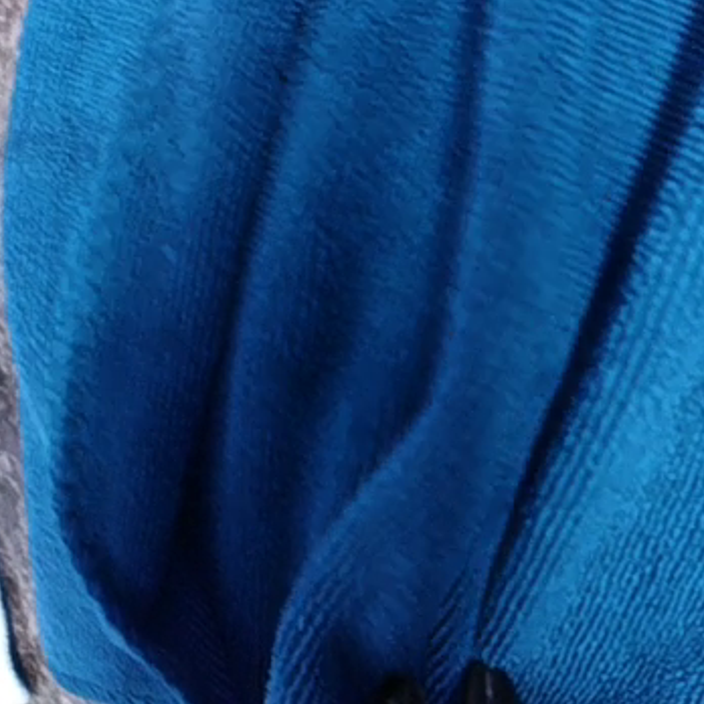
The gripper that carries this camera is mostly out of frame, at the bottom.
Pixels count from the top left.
In the gripper's camera frame, the direction toward the towel @ (563, 280) is up.
Relative to the camera, the towel @ (563, 280) sits at a depth of 0.078 metres.
Laterally, the towel @ (563, 280) lies away from the gripper tips by 0.012 metres to the right.
